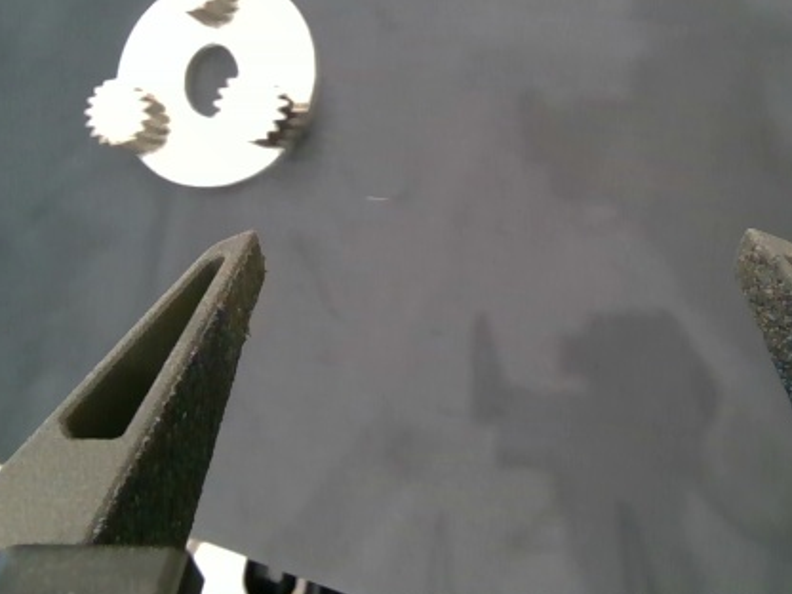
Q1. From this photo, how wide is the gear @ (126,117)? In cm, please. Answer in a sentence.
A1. My estimate is 5.3 centimeters.

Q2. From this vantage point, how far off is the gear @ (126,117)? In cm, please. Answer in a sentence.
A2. It's about 39.6 centimeters away.

